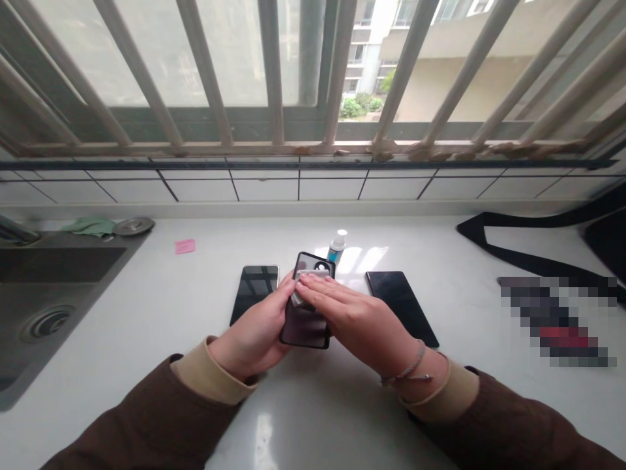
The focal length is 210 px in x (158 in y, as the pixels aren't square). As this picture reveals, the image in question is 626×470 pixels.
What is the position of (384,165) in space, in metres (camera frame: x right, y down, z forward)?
(0.147, -0.193, 0.456)

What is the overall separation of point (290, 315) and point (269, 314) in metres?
0.050

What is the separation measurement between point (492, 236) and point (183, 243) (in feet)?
2.224

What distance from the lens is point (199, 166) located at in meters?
0.415

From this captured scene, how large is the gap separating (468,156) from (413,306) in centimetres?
40.9

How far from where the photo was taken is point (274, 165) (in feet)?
1.415

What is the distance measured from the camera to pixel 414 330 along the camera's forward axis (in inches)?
13.23

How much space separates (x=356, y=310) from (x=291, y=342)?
0.100m

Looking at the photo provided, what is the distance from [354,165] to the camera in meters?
0.448

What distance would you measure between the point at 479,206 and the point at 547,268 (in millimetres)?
220

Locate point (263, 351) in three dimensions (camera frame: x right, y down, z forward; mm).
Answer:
(-55, 169, 222)

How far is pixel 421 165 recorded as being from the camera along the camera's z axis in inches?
18.44

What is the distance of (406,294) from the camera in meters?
0.383

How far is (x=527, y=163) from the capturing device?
481 millimetres

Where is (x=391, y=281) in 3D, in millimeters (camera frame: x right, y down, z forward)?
(144, 114, 404)

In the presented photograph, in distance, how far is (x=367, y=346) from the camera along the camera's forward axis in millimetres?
228

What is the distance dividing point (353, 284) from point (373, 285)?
0.121 feet

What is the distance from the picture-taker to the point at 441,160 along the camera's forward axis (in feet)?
1.491
